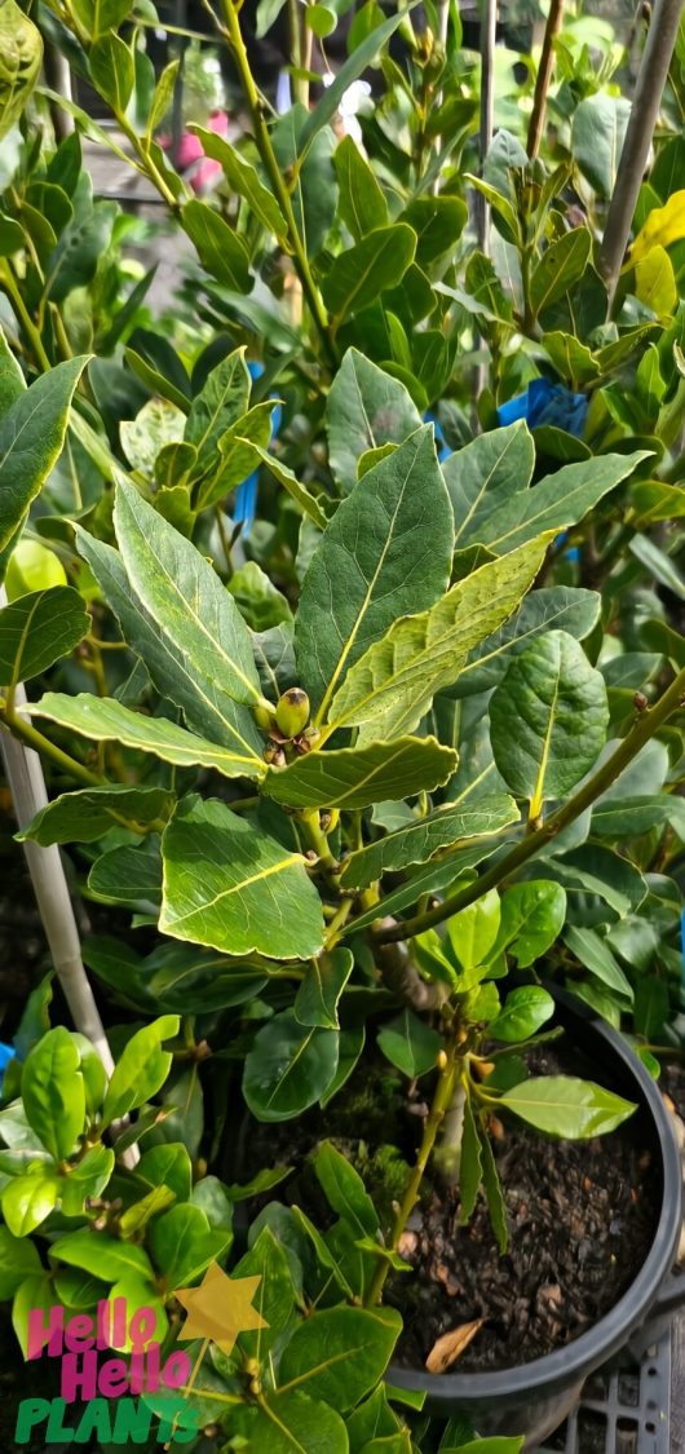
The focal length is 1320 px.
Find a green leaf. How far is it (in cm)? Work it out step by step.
Pixel: (374, 566)
Opposite edges: (310, 699), (429, 427)
Size in pixels = sqrt((429 - 310)**2 + (699 - 427)**2) = 297 px
Real size ~ 9.0 cm
Depth = focal length * real size / size in pixels = 1320 * 9.0 / 297 = 40.0 cm
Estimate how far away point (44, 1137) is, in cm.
48.1
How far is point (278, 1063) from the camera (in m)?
0.55
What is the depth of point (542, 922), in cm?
55.0
